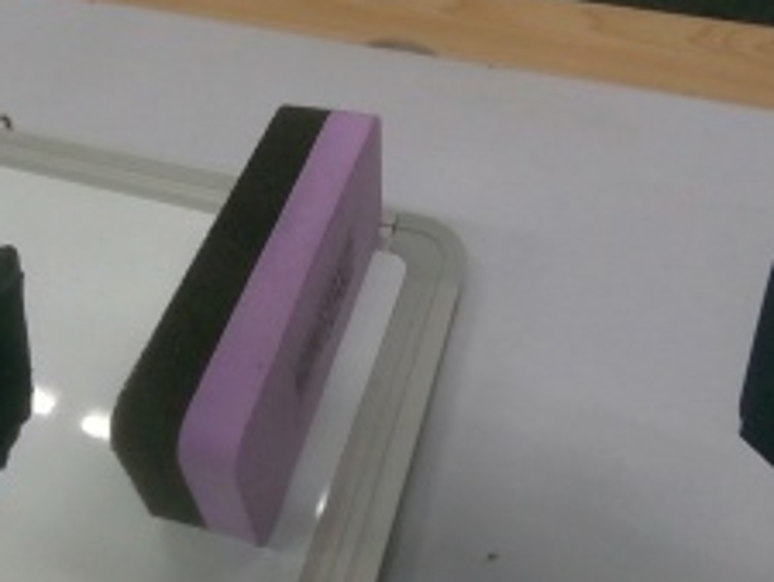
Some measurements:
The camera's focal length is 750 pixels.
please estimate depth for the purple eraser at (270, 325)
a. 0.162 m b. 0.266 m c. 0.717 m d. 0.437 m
a. 0.162 m
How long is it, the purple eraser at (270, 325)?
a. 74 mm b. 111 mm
b. 111 mm
